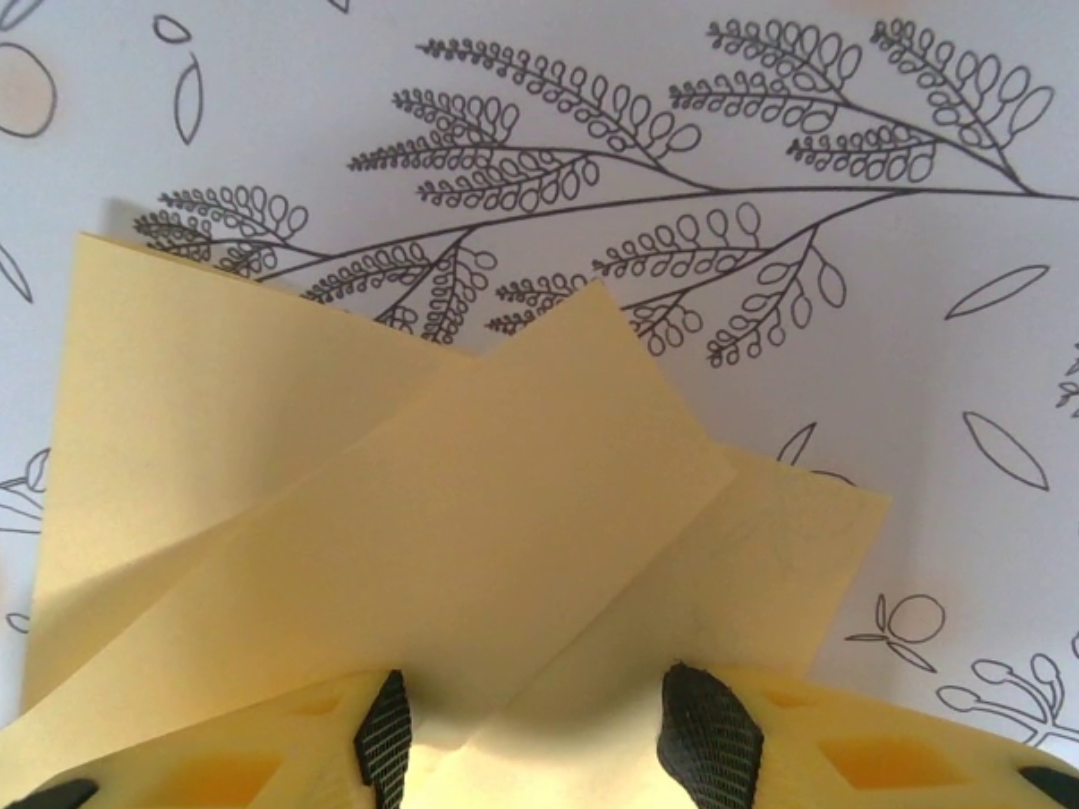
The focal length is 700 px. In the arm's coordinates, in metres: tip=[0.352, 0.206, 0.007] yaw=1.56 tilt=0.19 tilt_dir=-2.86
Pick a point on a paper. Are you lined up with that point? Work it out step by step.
Paper: pixel (543, 473)
Going straight down, the gripper lands at: (554, 695)
Gap right in the image ≈ -0.001 m
Gap up in the image ≈ 0.032 m
Image right, in the arm's axes = (cos(yaw), sin(yaw)) = (cos(1.56), sin(1.56)) = (0.011, 1.000)
Image up, in the arm's axes = (-sin(yaw), cos(yaw)) = (-1.000, 0.011)
Move = gap right × image right + gap up × image up = -0.001 × (0.011, 1.000) + 0.032 × (-1.000, 0.011) = (-0.032, -0.001) m
New position = tip + move = (0.352, 0.206) + (-0.032, -0.001) = (0.320, 0.205) m
Distance to move = √((-0.032)² + (-0.001)²) = 0.032 m
Lined up (within 0.02 m)? 0.032 ≥ 0.02, so no
